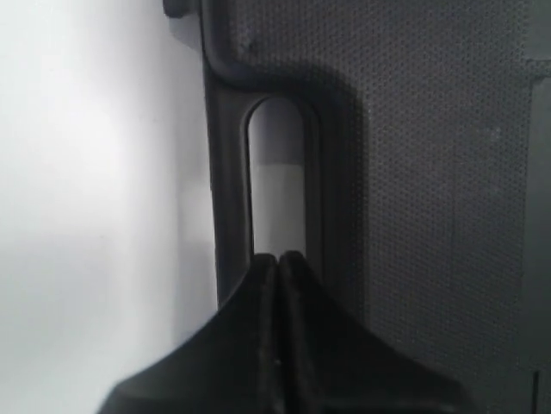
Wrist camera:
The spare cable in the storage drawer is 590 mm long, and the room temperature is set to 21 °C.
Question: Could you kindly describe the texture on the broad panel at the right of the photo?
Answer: It is covered in a fine pattern of small dots or dimples.

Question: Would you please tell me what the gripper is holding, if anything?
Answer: Nothing that can be seen between its tips.

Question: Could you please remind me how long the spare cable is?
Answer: 590 mm

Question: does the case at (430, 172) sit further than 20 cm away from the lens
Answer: no

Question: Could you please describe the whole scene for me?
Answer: A dark grey object, which looks like a hard case, lies on a plain white surface, with a rounded slot near its left edge that looks like a handle opening. The dark, blurry tips of the gripper reach in from the bottom of the view.

